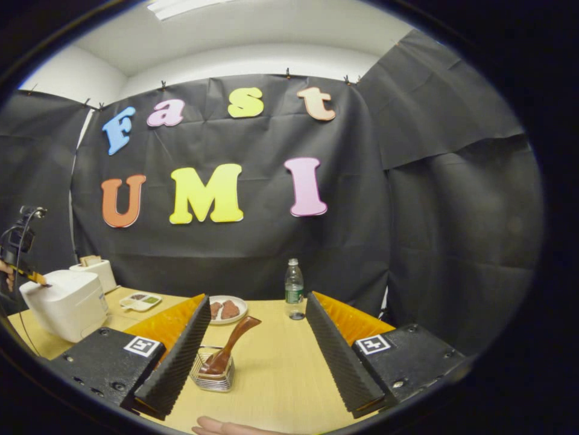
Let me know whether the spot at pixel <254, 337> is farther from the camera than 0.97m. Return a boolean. False
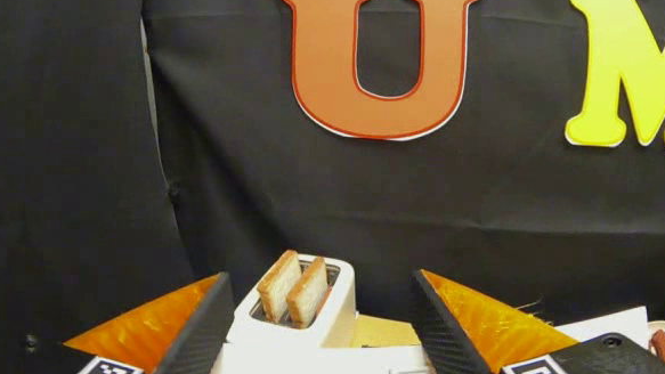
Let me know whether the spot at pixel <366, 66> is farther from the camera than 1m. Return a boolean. False
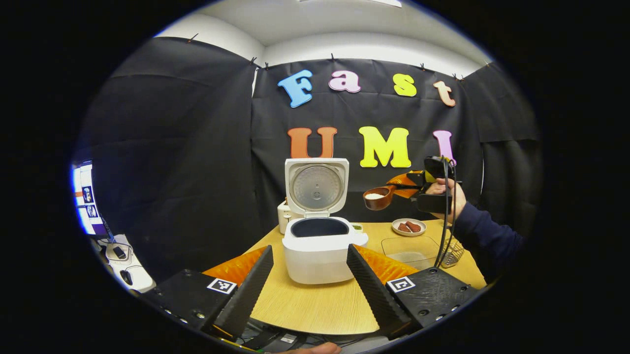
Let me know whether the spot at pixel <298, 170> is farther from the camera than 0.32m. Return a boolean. True
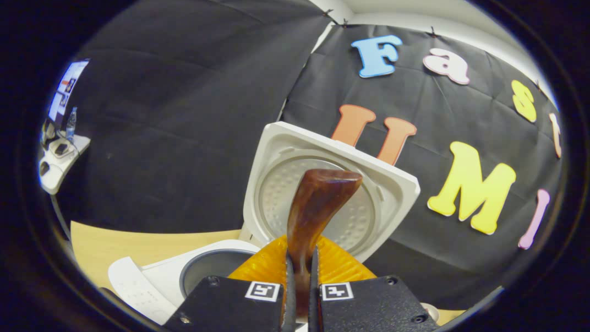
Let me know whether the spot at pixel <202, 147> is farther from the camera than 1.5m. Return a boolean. False
